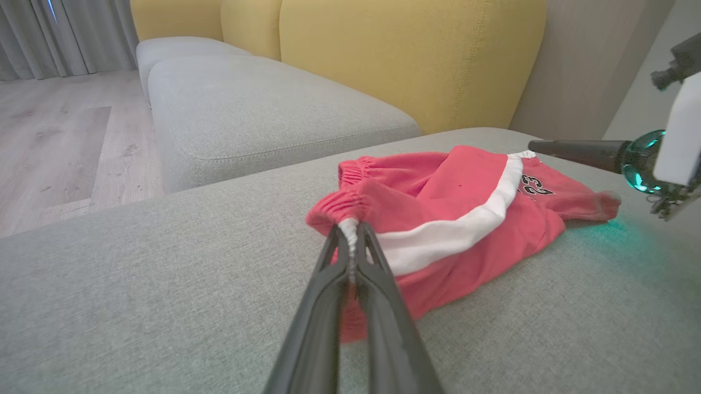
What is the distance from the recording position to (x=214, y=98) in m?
0.59

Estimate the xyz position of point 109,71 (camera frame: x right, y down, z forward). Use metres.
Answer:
(-2.310, -1.327, 2.449)

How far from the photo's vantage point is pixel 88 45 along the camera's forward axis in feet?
7.46

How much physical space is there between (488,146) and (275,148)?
1.200 feet

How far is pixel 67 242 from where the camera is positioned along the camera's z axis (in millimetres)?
203

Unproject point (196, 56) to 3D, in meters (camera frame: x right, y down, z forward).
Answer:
(-0.644, -0.640, 1.090)

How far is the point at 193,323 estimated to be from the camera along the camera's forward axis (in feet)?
0.48

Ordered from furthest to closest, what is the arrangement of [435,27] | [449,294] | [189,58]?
[189,58] → [435,27] → [449,294]

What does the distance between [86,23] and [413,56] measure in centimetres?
317.6

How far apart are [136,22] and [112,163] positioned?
1.57 metres

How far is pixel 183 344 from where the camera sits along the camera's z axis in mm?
137

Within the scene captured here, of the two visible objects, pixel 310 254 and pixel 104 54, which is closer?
pixel 310 254

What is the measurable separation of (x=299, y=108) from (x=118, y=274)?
47.6 cm

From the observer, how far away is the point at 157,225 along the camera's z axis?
22.4 cm

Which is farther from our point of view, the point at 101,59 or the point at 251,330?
the point at 101,59

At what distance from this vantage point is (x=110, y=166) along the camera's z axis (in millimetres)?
1022

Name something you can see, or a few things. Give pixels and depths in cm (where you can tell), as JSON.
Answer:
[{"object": "yellow backrest", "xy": [394, 48], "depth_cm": 73.4}, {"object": "shorts", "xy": [449, 219]}]

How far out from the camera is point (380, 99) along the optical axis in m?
0.82
